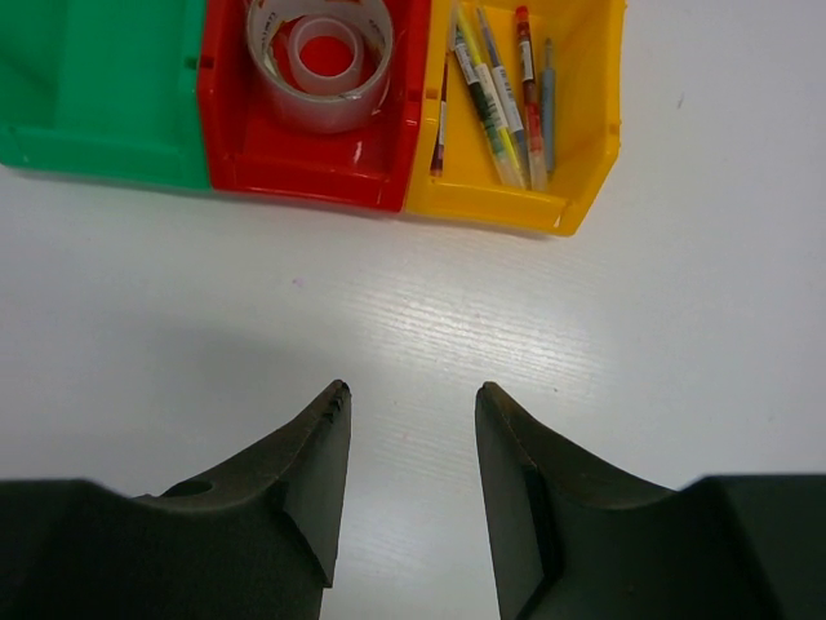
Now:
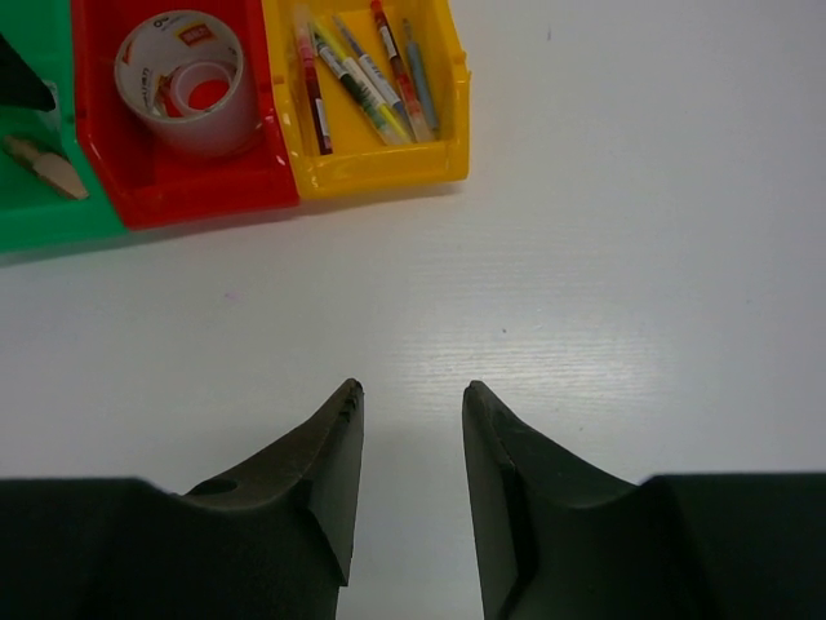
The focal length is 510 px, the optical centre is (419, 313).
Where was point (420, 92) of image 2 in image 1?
[544, 127]
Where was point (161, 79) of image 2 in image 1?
[282, 24]
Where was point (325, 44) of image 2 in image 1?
[463, 40]
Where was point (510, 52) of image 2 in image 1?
[639, 108]
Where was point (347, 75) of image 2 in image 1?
[478, 84]
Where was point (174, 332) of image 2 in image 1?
[231, 304]
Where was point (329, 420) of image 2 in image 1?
on the gripper
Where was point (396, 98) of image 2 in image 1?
[520, 126]
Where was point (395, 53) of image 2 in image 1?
[531, 76]
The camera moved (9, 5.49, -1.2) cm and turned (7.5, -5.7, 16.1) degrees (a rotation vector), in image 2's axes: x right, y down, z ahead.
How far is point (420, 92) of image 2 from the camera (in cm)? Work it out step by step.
In image 1: (544, 127)
Lens distortion: small
With the camera's turn undone = (544, 127) rotated by (-7.5, 5.7, -16.1) degrees = (545, 162)
Shift in x = 545 - 420 = 125 px
Pixels from centre = 545 - 419 = 126 px
Depth = (focal length * move right - pixels from centre * move ahead) / shift = (510 * 9 - 126 * (-1.2)) / 125 = (4590 - (-151.2)) / 125 = 4741.2 / 125 = 37.9 cm
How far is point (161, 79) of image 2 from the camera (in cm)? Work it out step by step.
In image 1: (282, 24)
Lens distortion: small
With the camera's turn undone = (282, 24) rotated by (-7.5, 5.7, -16.1) degrees = (281, 149)
Shift in x = 281 - 161 = 120 px
Pixels from centre = 281 - 419 = -138 px
Depth = (focal length * move right - pixels from centre * move ahead) / shift = (510 * 9 - (-138) * (-1.2)) / 120 = (4590 - 165.6) / 120 = 4424.4 / 120 = 36.9 cm
